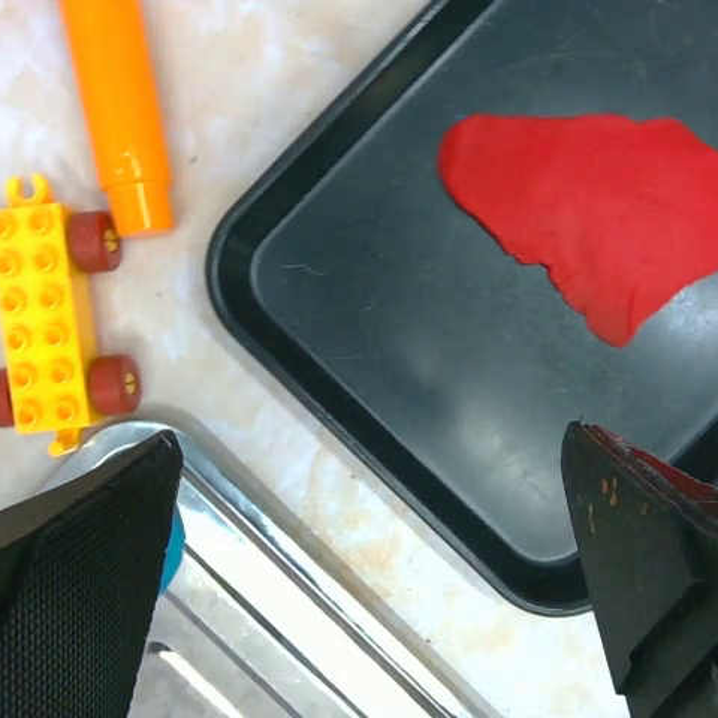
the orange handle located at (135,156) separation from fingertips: 19.0 centimetres.
